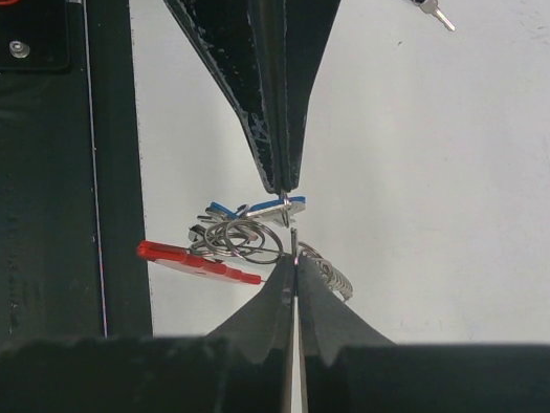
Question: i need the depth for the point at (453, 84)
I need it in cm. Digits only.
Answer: 44.2

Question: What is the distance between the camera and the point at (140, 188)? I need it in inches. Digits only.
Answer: 13.9

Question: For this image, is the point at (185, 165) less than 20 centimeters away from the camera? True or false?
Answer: false

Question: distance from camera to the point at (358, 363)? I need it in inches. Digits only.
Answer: 1.2

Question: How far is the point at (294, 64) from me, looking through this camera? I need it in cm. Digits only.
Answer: 10.7

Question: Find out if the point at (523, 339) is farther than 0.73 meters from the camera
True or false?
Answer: false

